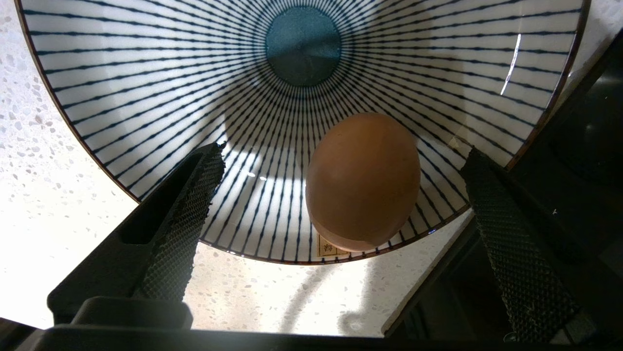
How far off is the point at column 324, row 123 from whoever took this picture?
That's 5.4 in.
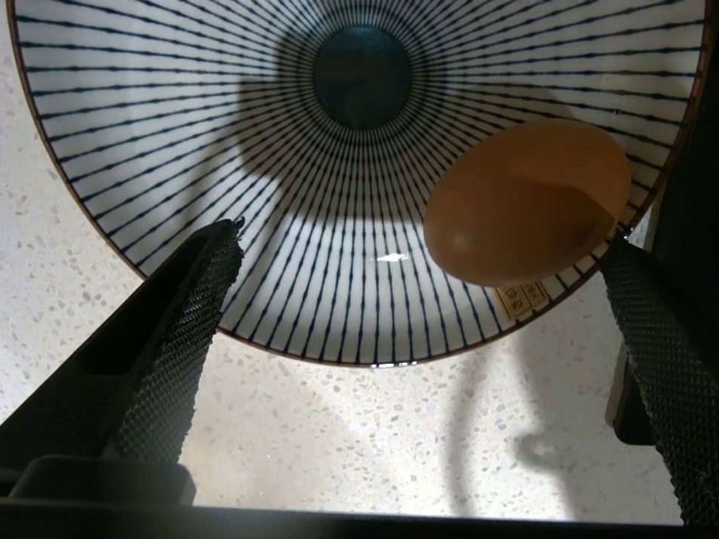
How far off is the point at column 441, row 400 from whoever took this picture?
That's 8.2 in.
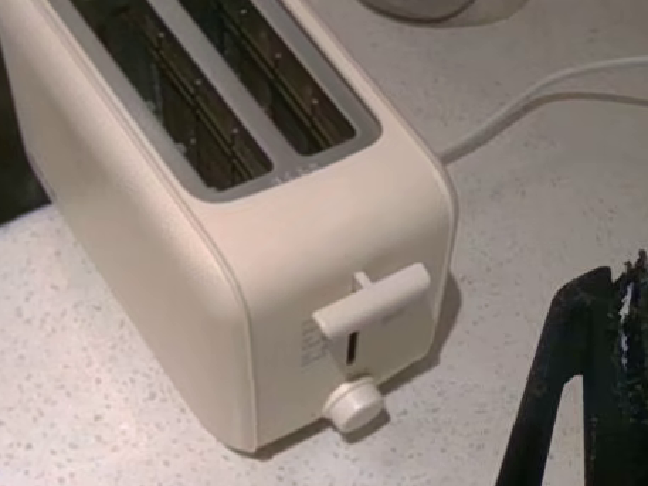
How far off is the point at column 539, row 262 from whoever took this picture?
That's 23.2 in.
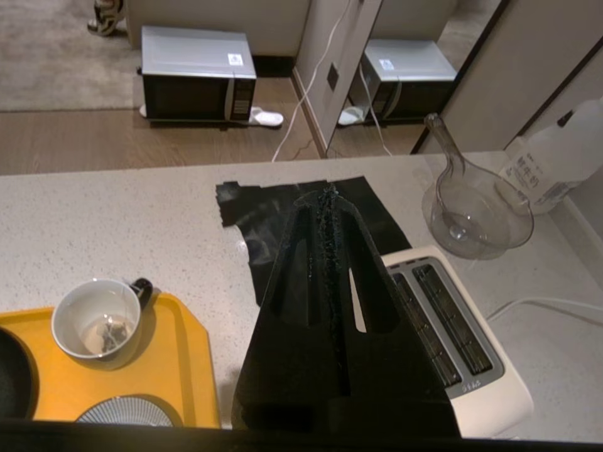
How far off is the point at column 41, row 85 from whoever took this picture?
That's 73.5 in.
